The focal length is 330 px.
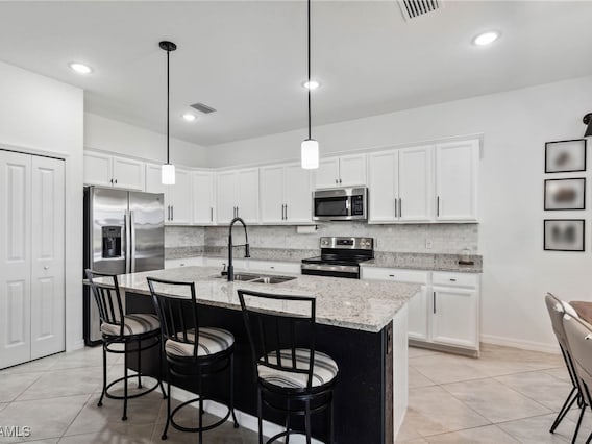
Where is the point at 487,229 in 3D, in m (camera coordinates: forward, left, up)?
(3.86, -2.22, -0.09)

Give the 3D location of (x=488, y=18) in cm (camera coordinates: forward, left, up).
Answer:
(241, -139, 148)

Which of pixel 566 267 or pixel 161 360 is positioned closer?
pixel 161 360

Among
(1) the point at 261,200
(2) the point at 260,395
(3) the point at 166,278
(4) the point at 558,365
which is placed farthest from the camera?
(1) the point at 261,200

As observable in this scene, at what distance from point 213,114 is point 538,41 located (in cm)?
353

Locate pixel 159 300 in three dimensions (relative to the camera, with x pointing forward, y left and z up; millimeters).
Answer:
(2053, 852, -492)

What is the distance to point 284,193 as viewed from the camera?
4912 mm

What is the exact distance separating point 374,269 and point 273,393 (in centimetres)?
252

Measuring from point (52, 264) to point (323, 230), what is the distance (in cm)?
332

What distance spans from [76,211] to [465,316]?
4321 mm

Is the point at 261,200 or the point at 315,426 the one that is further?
the point at 261,200

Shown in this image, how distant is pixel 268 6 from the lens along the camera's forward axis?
229 centimetres

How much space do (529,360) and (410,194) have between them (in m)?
2.08

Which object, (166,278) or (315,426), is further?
(166,278)

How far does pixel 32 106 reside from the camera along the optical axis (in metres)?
3.26

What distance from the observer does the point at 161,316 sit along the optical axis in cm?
208

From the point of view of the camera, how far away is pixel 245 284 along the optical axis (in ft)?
8.28

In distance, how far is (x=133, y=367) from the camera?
9.49ft

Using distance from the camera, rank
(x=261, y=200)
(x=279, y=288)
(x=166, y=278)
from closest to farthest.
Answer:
(x=279, y=288), (x=166, y=278), (x=261, y=200)

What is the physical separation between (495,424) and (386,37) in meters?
2.94

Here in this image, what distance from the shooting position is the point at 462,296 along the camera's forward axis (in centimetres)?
348

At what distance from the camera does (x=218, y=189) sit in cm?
560

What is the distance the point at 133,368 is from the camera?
2.89 metres
